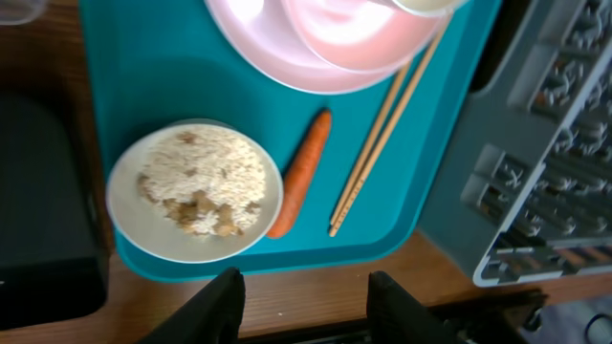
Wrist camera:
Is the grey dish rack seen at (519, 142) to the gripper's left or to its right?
right
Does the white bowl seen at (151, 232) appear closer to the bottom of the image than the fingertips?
no
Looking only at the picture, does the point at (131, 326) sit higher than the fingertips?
no
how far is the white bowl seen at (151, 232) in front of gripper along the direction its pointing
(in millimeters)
125
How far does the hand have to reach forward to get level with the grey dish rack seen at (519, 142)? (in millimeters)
169
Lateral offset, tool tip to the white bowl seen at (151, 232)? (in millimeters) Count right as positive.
-121
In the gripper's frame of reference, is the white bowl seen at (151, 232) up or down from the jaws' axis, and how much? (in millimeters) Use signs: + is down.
76
